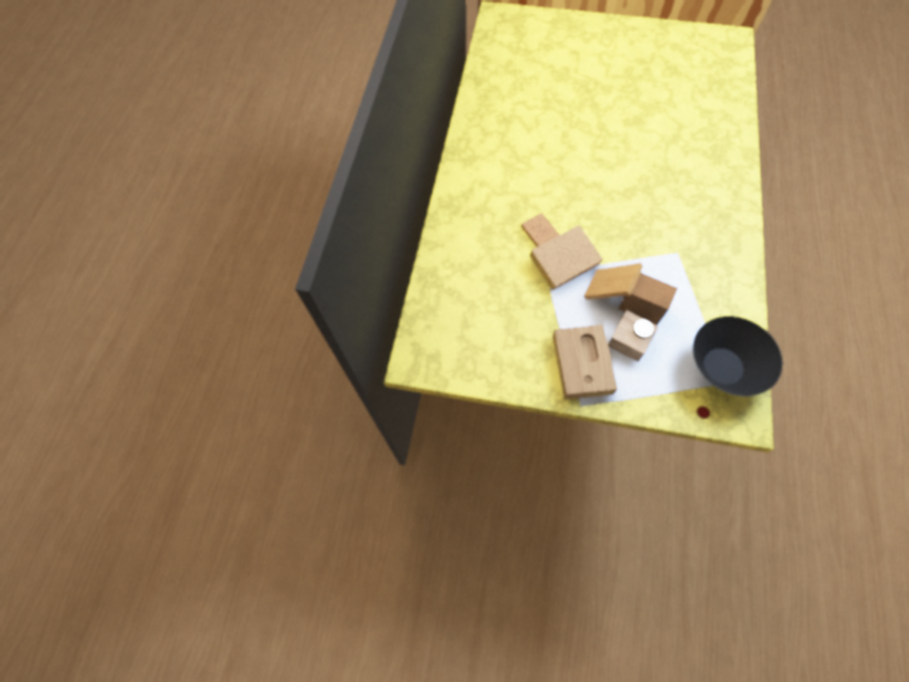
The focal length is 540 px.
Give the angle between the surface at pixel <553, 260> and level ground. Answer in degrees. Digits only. 10
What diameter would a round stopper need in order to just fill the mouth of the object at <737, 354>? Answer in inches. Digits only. 6
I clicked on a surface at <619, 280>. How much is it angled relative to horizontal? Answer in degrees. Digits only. 48
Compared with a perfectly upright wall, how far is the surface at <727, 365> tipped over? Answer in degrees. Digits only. 90
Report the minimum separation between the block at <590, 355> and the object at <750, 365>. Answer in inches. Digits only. 6
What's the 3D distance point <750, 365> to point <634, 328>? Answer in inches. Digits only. 9
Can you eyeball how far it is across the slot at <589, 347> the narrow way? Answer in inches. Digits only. 1
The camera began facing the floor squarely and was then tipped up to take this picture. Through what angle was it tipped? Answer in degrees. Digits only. 24
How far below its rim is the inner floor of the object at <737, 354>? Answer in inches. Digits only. 2
